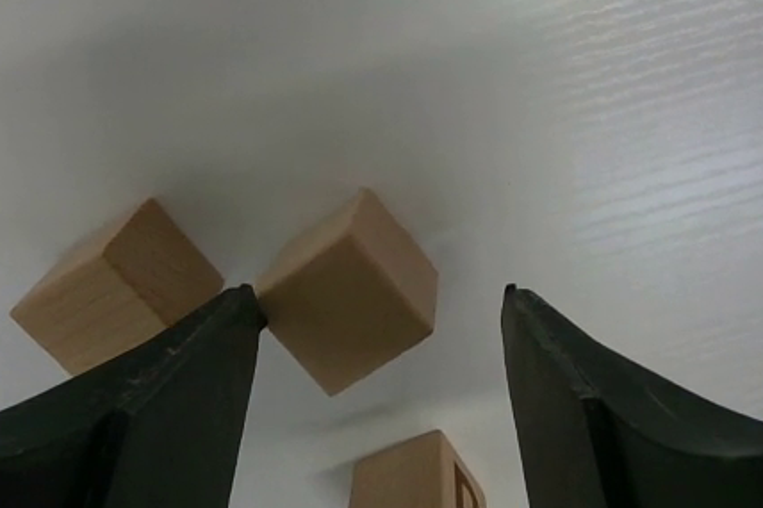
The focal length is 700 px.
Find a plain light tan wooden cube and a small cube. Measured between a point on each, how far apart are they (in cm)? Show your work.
Plain light tan wooden cube: at (138, 275), depth ≈ 15.2 cm
Small cube: at (348, 294), depth ≈ 13.7 cm
Offset in the image plane ≈ 4.7 cm
Depth offset = 15.2 − 13.7 = 1.5 cm
Straight-line distance = √(offset in the image plane² + depth offset²) = √(4.7² + 1.5²) = 4.9 cm
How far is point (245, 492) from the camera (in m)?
0.212
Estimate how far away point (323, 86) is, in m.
0.159
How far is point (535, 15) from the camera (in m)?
0.151
